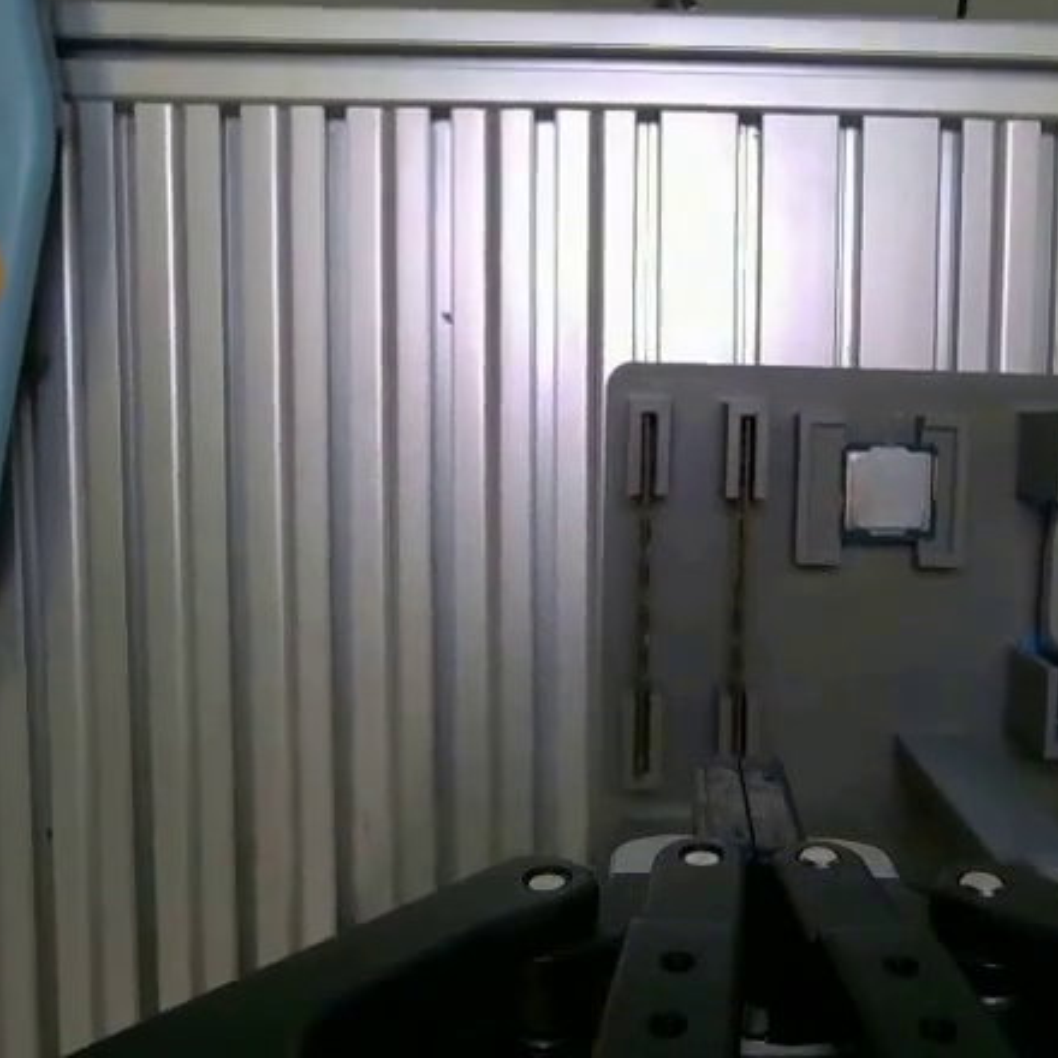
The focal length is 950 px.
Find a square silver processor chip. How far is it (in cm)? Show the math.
Location: (890, 479)
Endpoints: (889, 446), (889, 539)
Size in pixels = 539 - 446 = 93 px
Physical size ≈ 3.5 cm
Distance from the camera = focal length * physical size / size in pixels = 950 * 3.5 / 93 = 35.8 cm
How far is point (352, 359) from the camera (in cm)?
36.7
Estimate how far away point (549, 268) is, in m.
0.367
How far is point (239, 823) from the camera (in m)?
0.379
